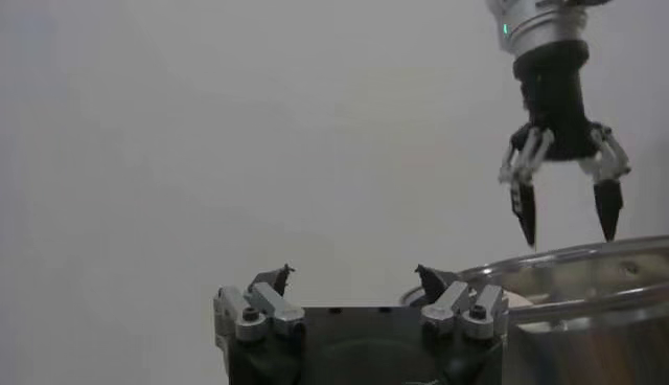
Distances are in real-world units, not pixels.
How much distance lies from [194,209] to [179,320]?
0.676ft

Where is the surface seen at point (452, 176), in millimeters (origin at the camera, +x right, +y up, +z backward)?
(248, 38, -736)

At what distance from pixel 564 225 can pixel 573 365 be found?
0.660m

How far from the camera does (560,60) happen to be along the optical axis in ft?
1.038

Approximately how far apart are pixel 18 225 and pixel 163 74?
0.376 metres

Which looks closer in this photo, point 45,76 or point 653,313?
point 653,313

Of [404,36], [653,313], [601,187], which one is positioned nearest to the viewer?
[653,313]

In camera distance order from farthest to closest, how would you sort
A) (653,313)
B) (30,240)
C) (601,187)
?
(30,240) > (601,187) > (653,313)

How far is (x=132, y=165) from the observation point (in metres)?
0.652

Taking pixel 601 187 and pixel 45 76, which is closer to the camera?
pixel 601 187

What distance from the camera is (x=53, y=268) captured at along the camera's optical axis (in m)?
0.612

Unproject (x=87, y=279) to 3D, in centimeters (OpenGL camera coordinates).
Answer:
(-45.2, -15.6, -61.8)

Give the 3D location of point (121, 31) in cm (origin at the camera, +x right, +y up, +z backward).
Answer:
(-42.7, 32.2, -67.8)

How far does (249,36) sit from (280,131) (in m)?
0.213

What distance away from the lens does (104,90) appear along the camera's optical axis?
0.661 meters

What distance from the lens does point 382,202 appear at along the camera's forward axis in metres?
0.710

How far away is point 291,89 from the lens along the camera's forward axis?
71.3cm

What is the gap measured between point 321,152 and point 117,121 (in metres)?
0.398

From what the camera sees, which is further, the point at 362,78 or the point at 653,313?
the point at 362,78

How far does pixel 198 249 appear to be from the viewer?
0.651 meters

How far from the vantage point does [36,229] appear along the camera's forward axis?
0.614 m

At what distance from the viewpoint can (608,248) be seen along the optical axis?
1.311 ft

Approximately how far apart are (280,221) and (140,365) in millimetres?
358
